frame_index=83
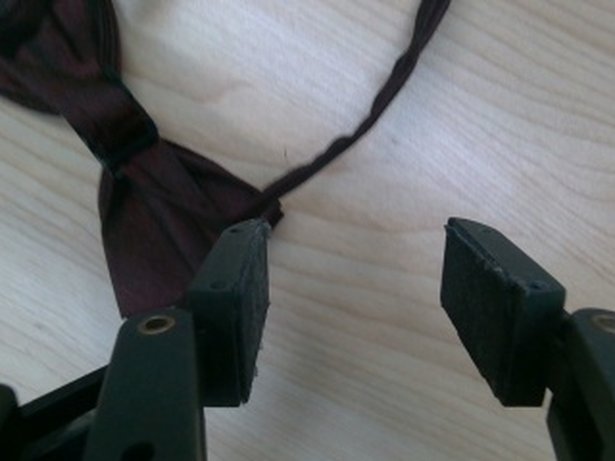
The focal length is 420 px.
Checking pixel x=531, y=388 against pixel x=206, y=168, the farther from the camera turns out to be pixel x=206, y=168.
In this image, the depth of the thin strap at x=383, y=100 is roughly 14 cm.
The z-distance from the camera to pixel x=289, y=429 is 15 cm.
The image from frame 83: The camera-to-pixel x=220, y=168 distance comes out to 14 cm.
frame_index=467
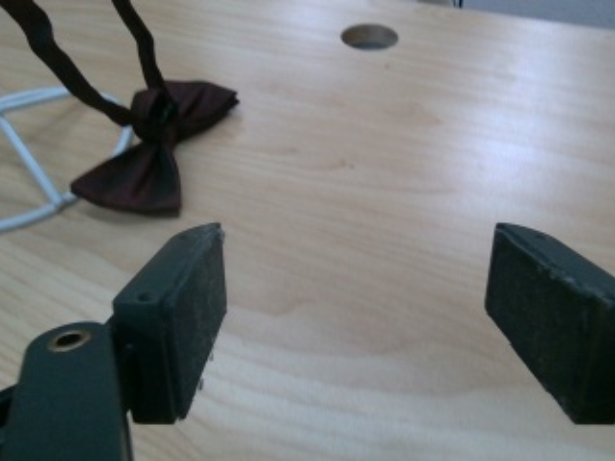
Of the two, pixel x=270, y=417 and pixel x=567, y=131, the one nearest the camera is pixel x=270, y=417.
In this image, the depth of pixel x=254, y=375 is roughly 17 cm.
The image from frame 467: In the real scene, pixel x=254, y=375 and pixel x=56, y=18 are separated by 41 cm, point to point.
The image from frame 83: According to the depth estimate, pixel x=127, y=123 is 11 cm from the camera.
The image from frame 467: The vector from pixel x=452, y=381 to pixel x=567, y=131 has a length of 19 cm.
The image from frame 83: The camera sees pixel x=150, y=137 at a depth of 12 cm.
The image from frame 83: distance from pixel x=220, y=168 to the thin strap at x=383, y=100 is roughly 6 cm
